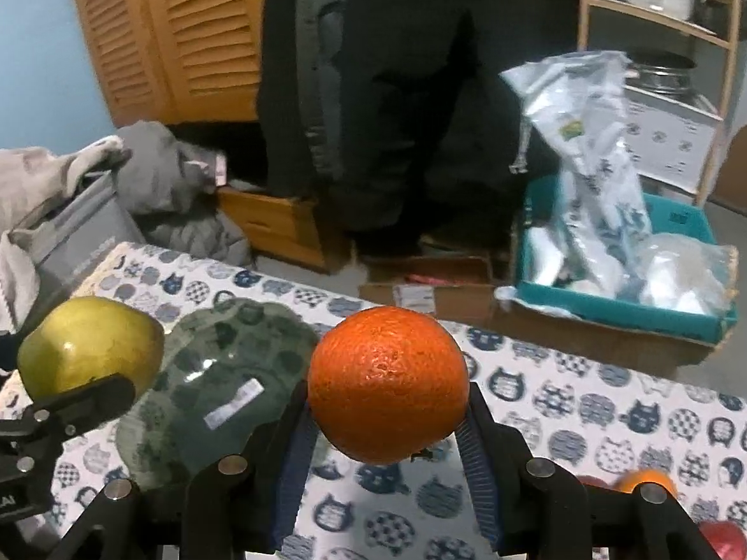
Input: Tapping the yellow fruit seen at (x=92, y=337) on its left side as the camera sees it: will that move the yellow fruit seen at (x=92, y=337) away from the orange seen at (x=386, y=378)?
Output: no
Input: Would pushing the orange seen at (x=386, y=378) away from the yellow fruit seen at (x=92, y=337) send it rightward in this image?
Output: yes
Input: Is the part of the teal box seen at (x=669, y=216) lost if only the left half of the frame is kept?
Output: yes
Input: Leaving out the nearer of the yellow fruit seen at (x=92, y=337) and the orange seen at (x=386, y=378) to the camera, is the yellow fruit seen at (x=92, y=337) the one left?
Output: yes
